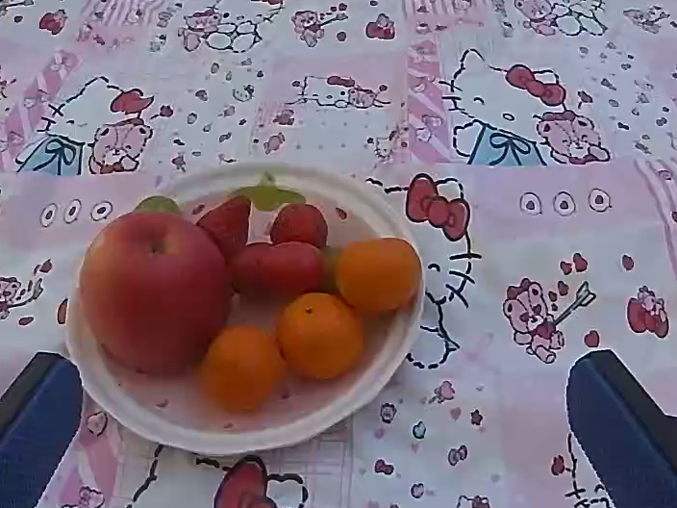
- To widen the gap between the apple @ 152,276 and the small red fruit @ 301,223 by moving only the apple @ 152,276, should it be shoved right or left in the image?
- left
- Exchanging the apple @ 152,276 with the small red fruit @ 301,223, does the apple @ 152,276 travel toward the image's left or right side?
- right
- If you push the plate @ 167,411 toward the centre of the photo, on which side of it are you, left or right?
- left
